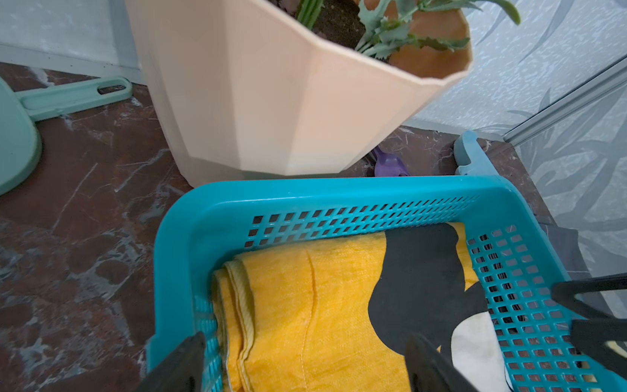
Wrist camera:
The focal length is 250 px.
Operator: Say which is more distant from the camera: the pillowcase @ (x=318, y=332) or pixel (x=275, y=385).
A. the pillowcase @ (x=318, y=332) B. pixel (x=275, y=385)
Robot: A
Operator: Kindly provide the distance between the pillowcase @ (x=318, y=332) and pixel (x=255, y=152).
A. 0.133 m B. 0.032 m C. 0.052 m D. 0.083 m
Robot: A
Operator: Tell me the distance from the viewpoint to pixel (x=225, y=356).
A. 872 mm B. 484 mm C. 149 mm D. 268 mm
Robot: C
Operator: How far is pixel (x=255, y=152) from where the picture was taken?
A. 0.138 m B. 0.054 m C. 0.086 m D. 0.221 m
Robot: A
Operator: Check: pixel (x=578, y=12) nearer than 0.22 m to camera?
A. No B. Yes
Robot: A
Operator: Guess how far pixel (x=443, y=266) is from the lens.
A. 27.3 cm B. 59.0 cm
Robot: A
